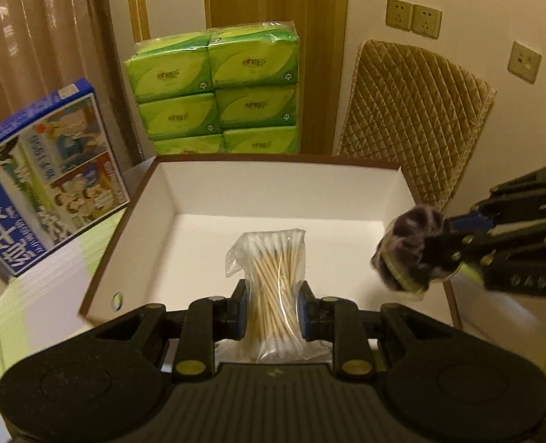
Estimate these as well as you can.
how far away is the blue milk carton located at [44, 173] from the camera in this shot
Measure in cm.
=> 31.8 cm.
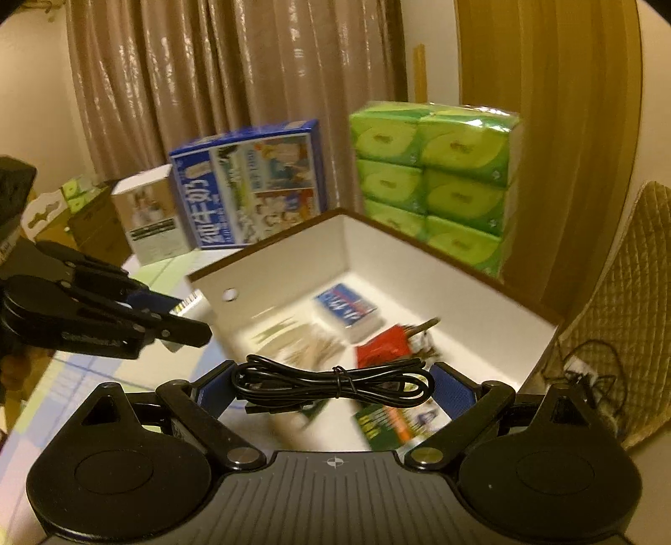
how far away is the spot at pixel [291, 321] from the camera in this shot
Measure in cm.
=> 42.2 cm.
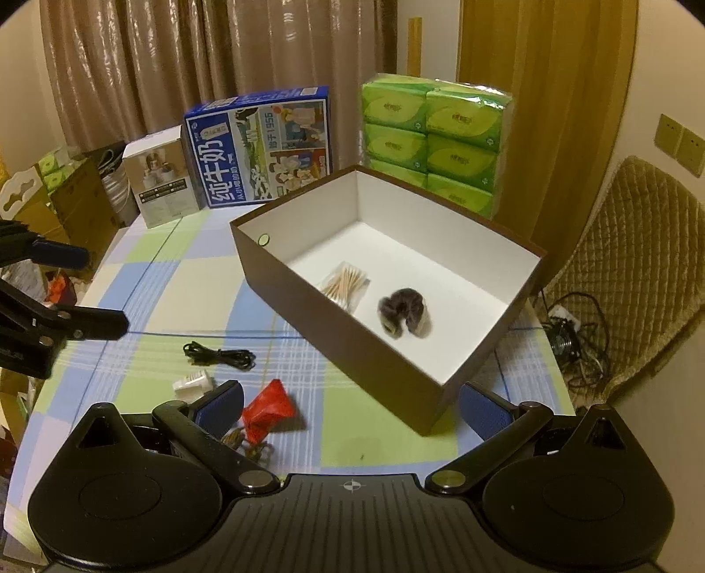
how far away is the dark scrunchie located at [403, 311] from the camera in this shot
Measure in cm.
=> 43.2 cm.
